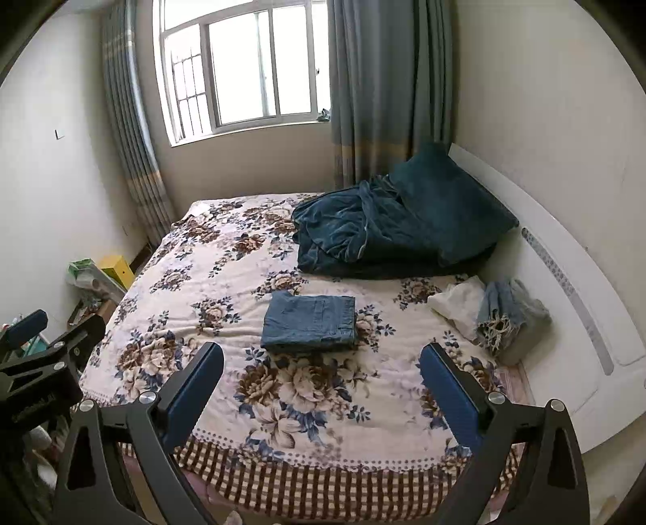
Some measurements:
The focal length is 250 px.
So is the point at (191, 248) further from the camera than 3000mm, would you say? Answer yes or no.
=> No.
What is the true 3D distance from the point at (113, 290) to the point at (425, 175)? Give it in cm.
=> 219cm.
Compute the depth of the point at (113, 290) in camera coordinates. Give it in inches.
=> 55in.
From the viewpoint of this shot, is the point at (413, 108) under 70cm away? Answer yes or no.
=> No.
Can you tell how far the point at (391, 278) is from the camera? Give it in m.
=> 1.04m.
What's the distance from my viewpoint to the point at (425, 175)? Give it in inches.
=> 43in.
